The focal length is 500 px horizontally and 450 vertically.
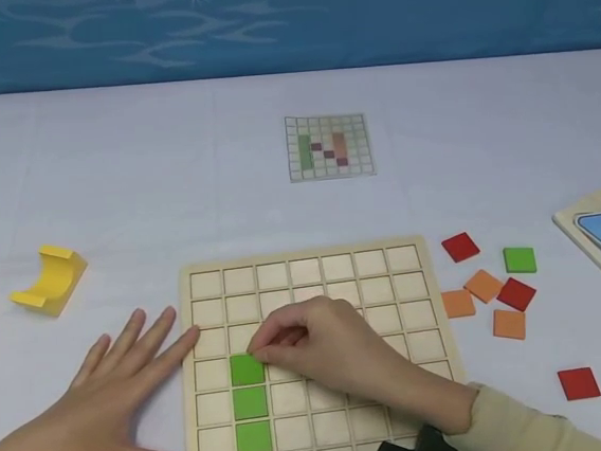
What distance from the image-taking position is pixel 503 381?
38.2 cm

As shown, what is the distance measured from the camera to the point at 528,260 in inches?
17.19

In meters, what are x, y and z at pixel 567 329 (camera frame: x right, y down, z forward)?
(0.222, 0.095, 0.401)

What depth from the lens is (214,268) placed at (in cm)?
45.6

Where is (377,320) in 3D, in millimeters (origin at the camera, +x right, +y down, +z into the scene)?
(65, 90, 418)

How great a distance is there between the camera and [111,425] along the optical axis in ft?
1.154

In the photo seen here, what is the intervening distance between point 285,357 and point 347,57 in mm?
385

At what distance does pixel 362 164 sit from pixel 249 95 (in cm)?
16.4

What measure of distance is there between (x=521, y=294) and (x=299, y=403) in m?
0.215

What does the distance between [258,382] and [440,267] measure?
0.633 feet

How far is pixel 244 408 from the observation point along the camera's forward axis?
38.6 cm

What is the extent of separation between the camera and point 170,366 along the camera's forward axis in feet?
1.313

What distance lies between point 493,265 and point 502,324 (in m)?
0.060

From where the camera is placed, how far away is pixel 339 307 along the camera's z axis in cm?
36.8

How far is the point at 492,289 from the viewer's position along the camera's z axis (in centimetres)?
42.6

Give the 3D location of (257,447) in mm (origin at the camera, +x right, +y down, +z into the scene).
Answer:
(-33, 188, 369)

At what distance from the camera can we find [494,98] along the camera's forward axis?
548 millimetres
